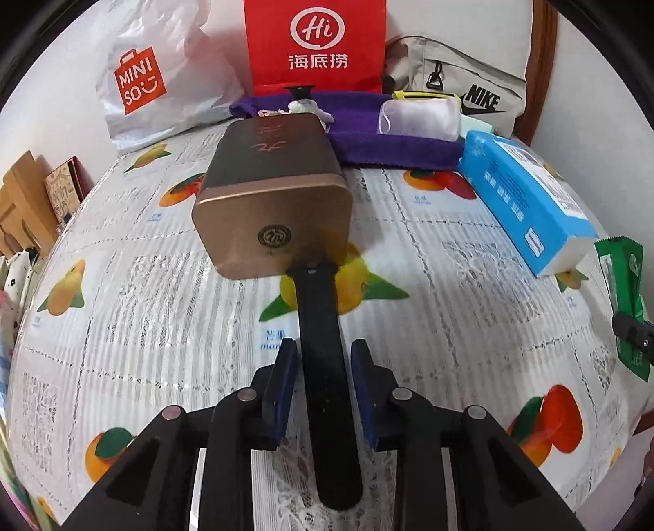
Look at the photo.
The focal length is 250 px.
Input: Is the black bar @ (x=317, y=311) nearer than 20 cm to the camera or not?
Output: yep
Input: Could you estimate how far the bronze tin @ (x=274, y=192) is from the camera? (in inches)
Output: 4.2 in
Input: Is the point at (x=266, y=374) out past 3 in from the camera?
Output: yep
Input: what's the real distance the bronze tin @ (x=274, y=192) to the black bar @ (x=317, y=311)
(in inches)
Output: 2.6 in
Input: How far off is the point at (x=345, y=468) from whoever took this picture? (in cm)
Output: 9.0 cm
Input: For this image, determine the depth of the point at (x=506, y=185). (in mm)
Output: 168 mm
